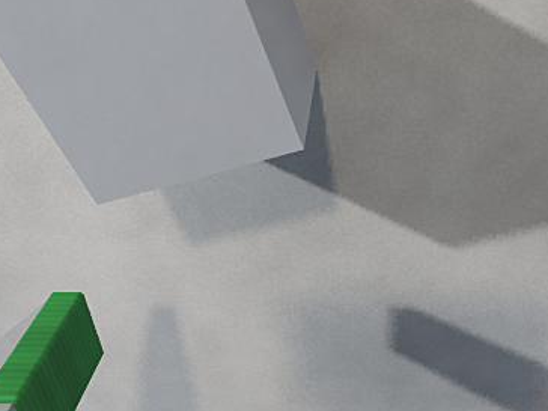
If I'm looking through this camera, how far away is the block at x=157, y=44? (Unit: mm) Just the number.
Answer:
85
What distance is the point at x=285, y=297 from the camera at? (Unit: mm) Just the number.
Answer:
162
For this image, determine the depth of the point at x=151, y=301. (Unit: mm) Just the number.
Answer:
169
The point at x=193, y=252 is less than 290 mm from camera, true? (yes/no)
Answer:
yes
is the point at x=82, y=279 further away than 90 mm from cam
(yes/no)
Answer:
yes
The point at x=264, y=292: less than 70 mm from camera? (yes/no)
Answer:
no
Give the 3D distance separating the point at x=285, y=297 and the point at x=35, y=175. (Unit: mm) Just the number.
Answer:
72
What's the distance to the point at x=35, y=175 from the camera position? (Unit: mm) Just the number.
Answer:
148
